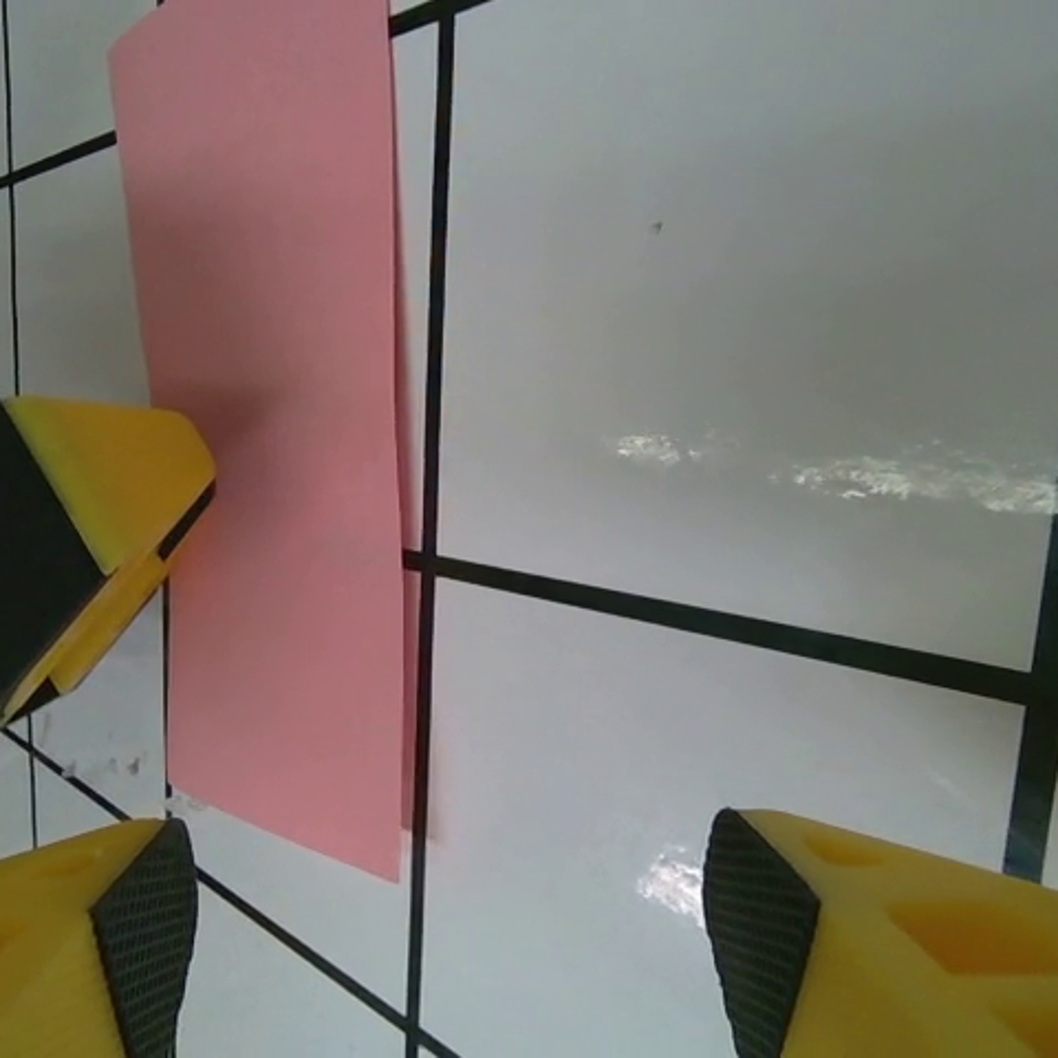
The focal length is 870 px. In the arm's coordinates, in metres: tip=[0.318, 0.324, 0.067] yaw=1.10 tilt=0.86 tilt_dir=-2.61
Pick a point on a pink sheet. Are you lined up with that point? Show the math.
Pink sheet: pixel (252, 104)
Spot straight below the gripper: (700, 750)
Offset right in the image ≈ -0.104 m
Offset up in the image ≈ 0.128 m
Image right, in the arm's axes = (cos(yaw), sin(yaw)) = (cos(1.10), sin(1.10)) = (0.454, 0.891)
Image up, in the arm's axes = (-sin(yaw), cos(yaw)) = (-0.891, 0.454)
Move = offset right * image right + offset up * image up = -0.104 * (0.454, 0.891) + 0.128 * (-0.891, 0.454) = (-0.161, -0.035) m
Goal = tip + move = (0.318, 0.324) + (-0.161, -0.035) = (0.157, 0.289) m
Distance to move = sqrt((-0.161)^2 + (-0.035)^2) = 0.165 m
Lined up (within 0.02 m)? 0.165 >= 0.02, so no
